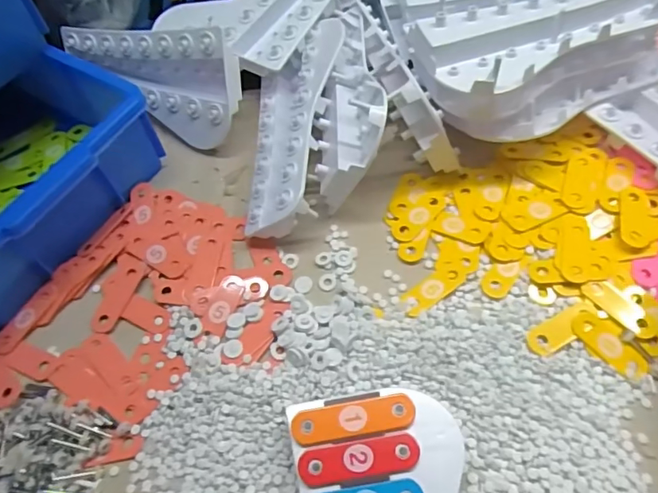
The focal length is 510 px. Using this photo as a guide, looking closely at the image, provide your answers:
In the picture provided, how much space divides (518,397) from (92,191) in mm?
399

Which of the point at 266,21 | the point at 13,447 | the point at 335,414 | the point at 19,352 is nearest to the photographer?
the point at 335,414

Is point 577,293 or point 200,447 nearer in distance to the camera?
point 200,447

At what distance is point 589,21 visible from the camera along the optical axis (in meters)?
0.445

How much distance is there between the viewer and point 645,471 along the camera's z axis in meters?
0.355

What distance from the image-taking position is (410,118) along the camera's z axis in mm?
472

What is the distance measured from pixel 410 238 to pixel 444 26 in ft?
0.598

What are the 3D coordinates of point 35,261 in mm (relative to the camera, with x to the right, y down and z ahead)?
(-258, 13, 450)

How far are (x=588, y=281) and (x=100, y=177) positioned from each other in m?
0.430

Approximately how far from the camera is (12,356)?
43.9cm

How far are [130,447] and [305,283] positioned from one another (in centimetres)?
19.0

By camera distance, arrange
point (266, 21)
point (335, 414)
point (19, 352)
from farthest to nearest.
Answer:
point (266, 21) → point (19, 352) → point (335, 414)

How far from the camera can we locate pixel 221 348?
1.394 feet

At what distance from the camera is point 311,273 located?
460 mm

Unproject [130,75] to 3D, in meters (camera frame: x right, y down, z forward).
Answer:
(-0.217, -0.188, 0.561)

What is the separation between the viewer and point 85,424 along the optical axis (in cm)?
39.5

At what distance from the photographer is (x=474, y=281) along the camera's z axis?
0.440 metres

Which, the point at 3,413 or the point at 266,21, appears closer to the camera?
the point at 3,413

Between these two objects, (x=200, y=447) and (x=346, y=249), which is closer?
(x=200, y=447)

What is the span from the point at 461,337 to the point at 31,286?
37.6 cm

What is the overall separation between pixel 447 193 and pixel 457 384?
0.186 m

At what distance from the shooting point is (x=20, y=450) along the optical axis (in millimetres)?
394

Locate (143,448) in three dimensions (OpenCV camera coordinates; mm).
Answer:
(-142, 156, 394)
